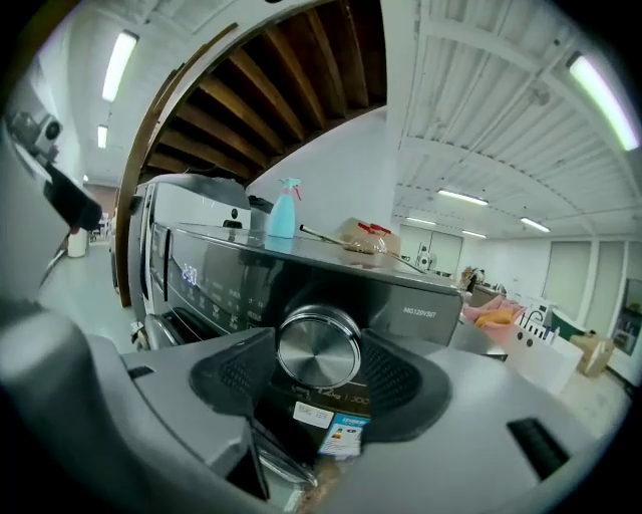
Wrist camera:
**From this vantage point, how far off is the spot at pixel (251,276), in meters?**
0.111 m

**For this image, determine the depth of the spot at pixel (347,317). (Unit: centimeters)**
9.4 cm

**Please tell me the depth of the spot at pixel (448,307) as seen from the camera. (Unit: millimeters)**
88 mm

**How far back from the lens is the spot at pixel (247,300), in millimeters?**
123 mm

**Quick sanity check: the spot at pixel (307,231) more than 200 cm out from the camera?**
no

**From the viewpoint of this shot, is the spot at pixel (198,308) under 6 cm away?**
no

